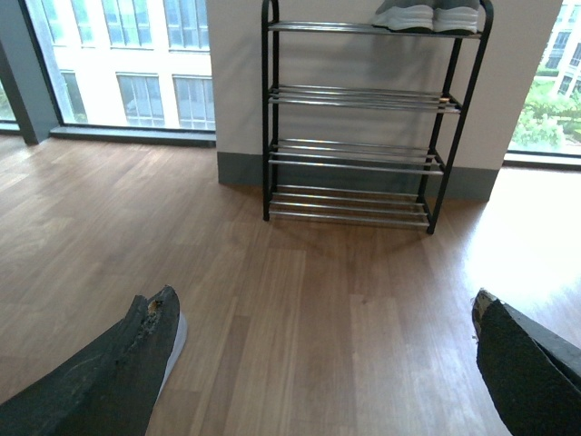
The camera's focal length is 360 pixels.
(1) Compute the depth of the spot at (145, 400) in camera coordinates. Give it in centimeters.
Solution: 8.3 centimeters.
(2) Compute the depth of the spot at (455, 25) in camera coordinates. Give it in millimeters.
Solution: 724 millimeters.
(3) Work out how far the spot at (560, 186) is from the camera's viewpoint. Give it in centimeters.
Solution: 134.0 centimeters.
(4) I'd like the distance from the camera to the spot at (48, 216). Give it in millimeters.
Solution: 1086 millimeters.
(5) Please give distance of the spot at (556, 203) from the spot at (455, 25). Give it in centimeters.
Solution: 83.0 centimeters.
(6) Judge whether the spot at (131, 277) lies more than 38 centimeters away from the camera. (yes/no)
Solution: Yes.
